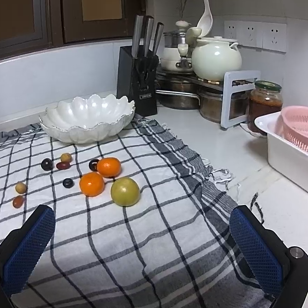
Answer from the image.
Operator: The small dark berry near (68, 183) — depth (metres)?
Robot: 0.392 m.
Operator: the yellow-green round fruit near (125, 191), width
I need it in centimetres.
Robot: 5.0 cm.
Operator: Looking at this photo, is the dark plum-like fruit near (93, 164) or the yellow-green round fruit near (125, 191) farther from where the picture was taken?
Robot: The dark plum-like fruit.
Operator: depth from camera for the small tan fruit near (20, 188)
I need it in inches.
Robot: 14.5 in.
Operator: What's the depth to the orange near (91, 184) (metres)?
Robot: 0.360 m.
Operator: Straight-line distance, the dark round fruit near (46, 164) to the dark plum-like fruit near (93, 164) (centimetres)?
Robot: 11.2 cm.
